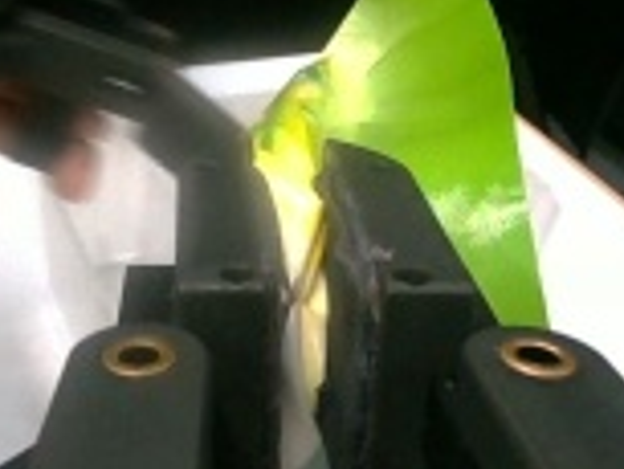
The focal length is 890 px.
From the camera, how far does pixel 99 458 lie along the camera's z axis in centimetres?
5.8

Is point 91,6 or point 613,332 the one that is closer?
point 91,6

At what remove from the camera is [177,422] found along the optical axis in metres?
0.062

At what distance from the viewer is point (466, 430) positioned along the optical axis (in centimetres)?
7.2

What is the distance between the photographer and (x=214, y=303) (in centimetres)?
7.5

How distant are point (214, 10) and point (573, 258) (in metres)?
0.977

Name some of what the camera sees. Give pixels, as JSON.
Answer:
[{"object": "bag", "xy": [438, 79]}]

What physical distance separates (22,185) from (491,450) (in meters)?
0.488

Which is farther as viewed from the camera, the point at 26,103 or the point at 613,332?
the point at 613,332

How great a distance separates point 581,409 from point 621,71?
1.647 metres

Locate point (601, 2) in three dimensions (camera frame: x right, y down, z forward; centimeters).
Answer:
(50.0, -41.1, 160.5)

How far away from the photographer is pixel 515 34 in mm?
1737

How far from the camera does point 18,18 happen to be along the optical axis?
24.7 cm

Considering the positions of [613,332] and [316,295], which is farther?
[613,332]

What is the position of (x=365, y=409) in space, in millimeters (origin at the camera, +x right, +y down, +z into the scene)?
(4, 16, 82)

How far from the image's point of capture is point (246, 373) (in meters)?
0.078

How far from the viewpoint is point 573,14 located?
166.1 cm
